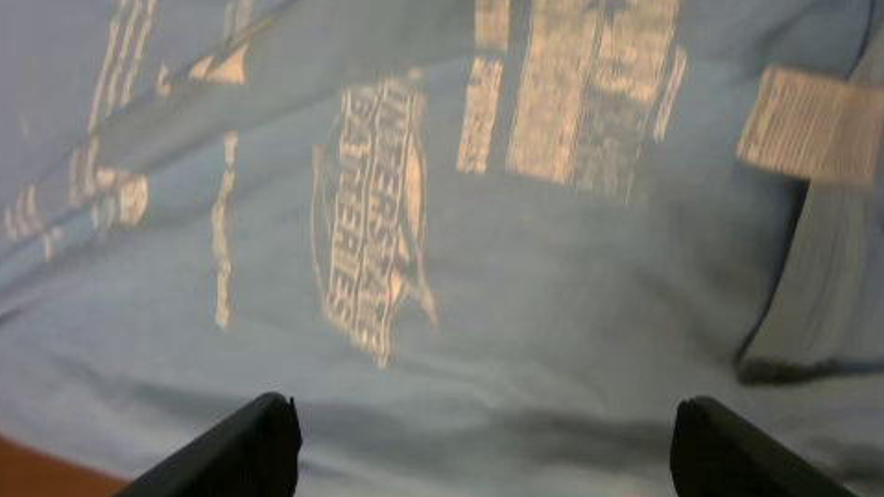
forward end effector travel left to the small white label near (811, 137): 12 cm
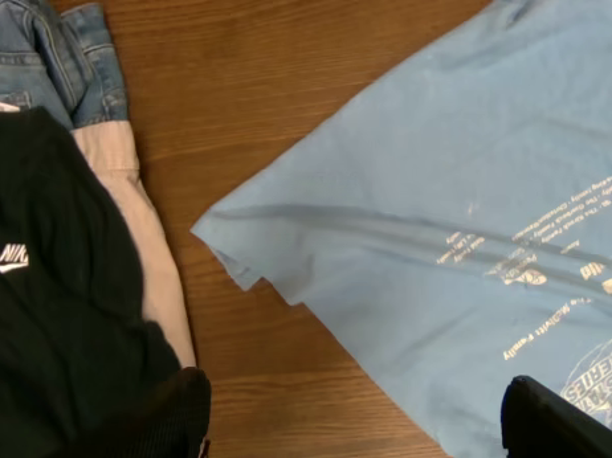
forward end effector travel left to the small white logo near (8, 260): 22 cm
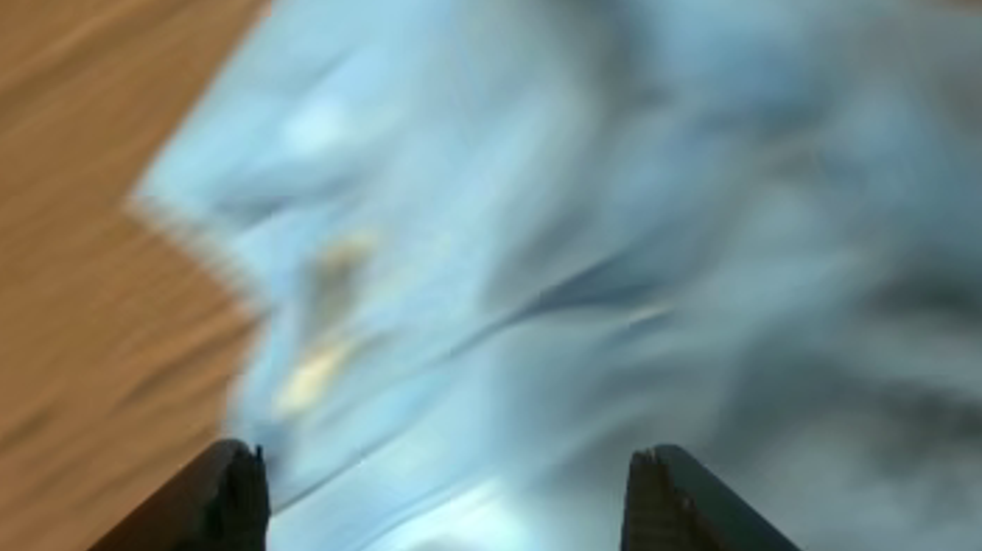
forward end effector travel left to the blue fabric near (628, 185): 11 cm
